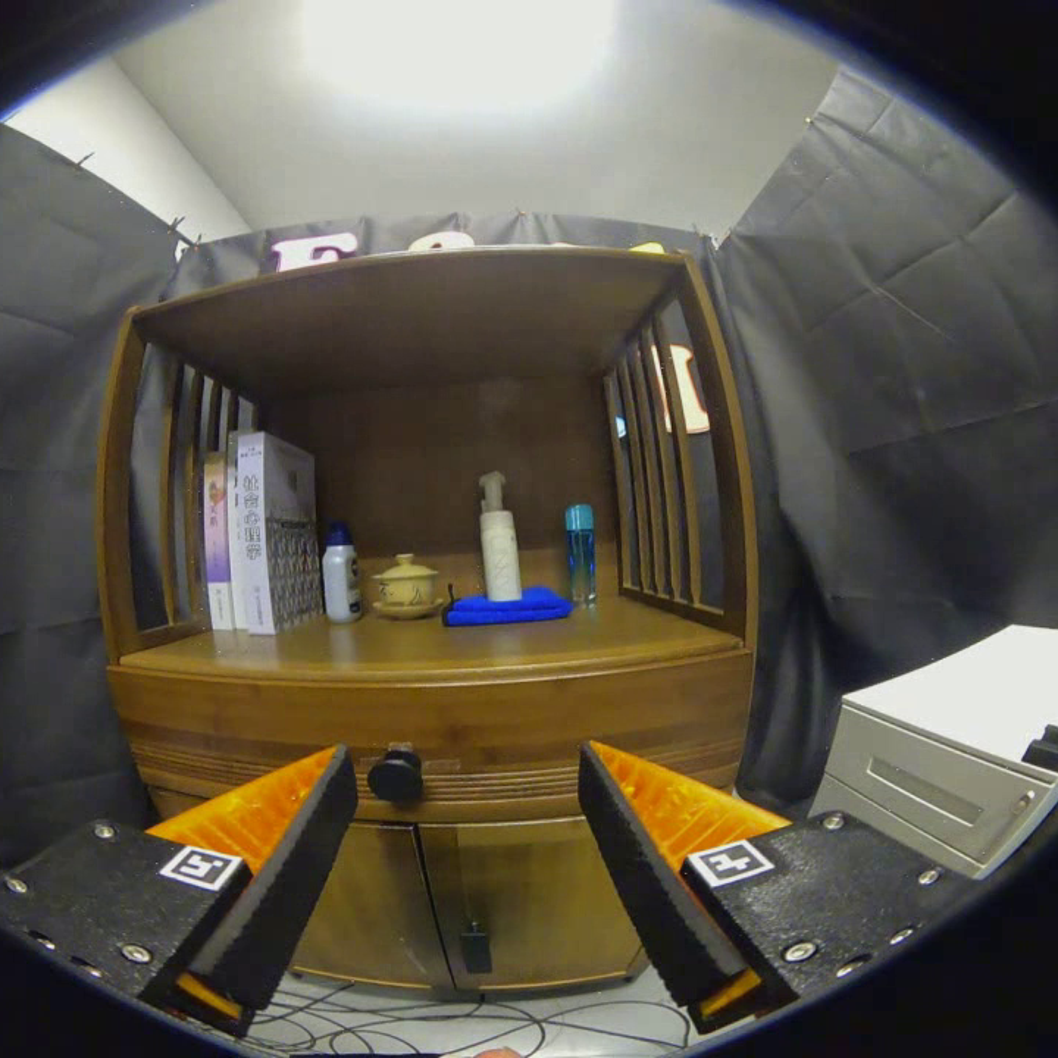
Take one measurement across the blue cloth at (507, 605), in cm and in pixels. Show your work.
Physical span ≈ 13.1 cm
Edge pixels: (446, 612), (568, 600)
Span in the image = √((568 − 446)² + (612 − 600)²) = 123 px
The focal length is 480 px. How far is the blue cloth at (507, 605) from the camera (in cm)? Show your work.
Depth = focal length × physical span / span in the image = 480 × 13.1 / 123 = 51.1 cm
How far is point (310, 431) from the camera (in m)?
0.681
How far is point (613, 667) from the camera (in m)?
0.329
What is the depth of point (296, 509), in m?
0.567
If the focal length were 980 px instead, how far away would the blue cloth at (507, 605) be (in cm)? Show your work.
Depth = focal length × physical span / span in the image = 980 × 13.1 / 123 = 104.4 cm
